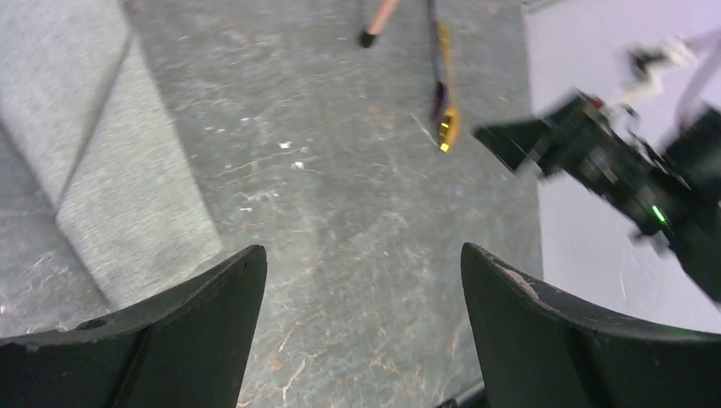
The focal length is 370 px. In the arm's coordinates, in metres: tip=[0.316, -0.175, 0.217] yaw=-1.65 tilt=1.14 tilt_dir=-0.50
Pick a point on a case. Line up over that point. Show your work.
Case: pixel (119, 178)
Where the gripper would land: (195, 246)
Gap right in the picture ≈ -0.058 m
Gap up in the picture ≈ 0.051 m
Picture right, in the arm's axes = (cos(yaw), sin(yaw)) = (cos(-1.65), sin(-1.65)) = (-0.079, -0.997)
Picture up, in the arm's axes = (-sin(yaw), cos(yaw)) = (0.997, -0.079)
Move = gap right × picture right + gap up × picture up = -0.058 × (-0.079, -0.997) + 0.051 × (0.997, -0.079) = (0.055, 0.054) m
Target = tip + move = (0.316, -0.175) + (0.055, 0.054) = (0.371, -0.121) m
Length of the move = √(0.055² + 0.054²) = 0.077 m
Lined up before the move (within 0.02 m)? 0.077 ≥ 0.02, so no
